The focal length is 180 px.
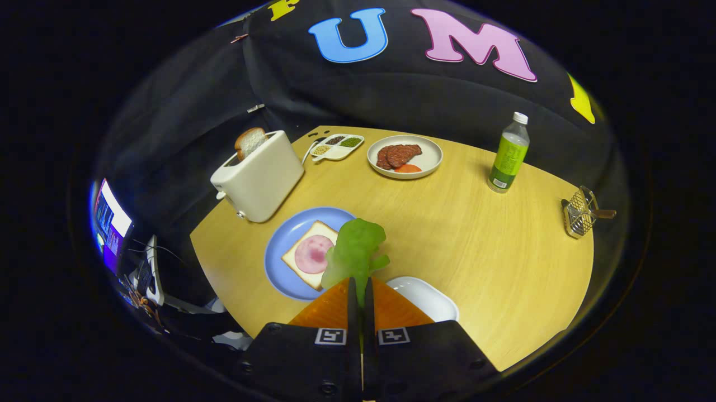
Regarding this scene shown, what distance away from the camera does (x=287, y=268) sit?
293 mm

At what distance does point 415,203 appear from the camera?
36.3 cm

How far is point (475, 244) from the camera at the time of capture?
0.277 m

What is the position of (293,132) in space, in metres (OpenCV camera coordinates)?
(-0.396, -0.504, 0.916)

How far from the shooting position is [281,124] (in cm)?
87.3

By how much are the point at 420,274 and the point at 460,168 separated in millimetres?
323

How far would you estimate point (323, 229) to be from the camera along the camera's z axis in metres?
0.320

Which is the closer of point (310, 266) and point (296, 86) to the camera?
point (310, 266)

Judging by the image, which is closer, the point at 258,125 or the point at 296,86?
the point at 296,86

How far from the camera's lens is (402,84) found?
1.503ft

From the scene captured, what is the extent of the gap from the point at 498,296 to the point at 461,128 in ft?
1.846

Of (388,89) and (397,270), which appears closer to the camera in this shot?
(397,270)

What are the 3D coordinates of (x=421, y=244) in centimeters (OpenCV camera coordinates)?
(10.1, 7.1, 30.0)

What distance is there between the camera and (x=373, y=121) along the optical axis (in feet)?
2.144

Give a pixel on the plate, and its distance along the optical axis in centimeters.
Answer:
(279, 245), 32.4 centimeters

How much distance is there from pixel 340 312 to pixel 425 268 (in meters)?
0.217

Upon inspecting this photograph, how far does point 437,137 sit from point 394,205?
1.316 ft

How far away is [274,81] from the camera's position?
0.642m

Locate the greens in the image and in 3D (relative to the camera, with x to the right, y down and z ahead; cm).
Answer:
(354, 252), at (-0.8, 4.7, 16.6)
